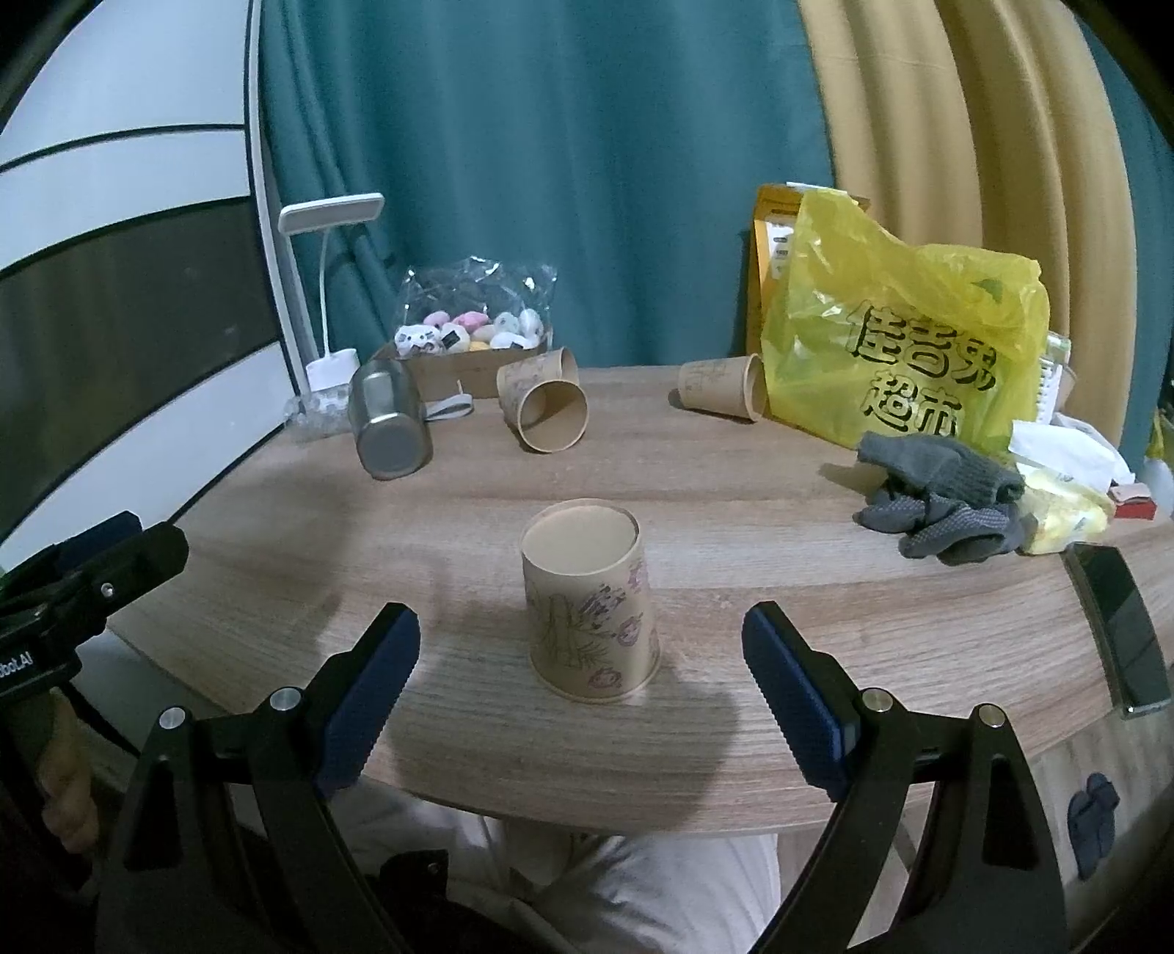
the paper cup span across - 5.5 cm.
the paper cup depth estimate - 18.1 cm.
